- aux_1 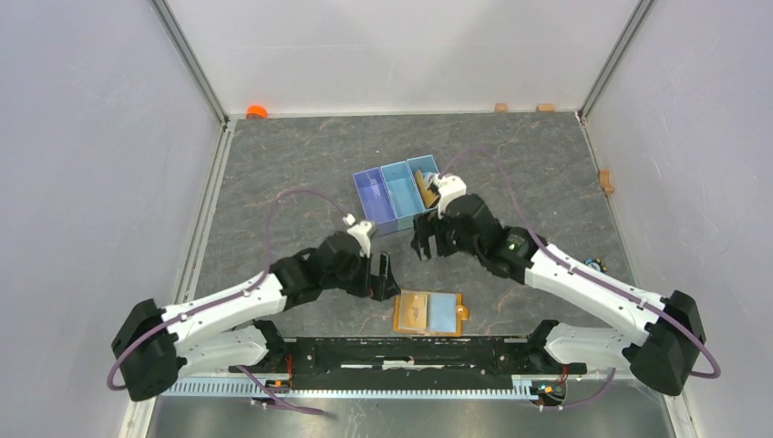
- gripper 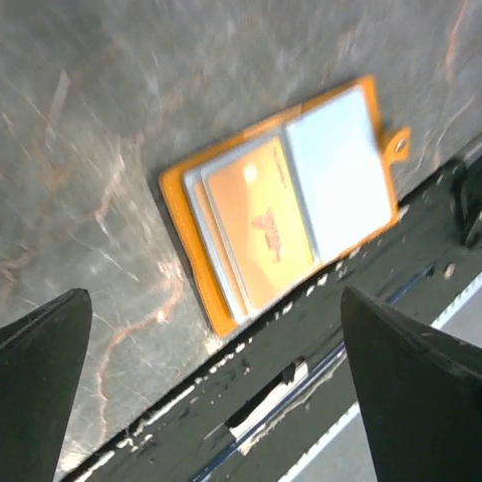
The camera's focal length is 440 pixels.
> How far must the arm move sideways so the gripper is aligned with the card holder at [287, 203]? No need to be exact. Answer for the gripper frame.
4 cm right
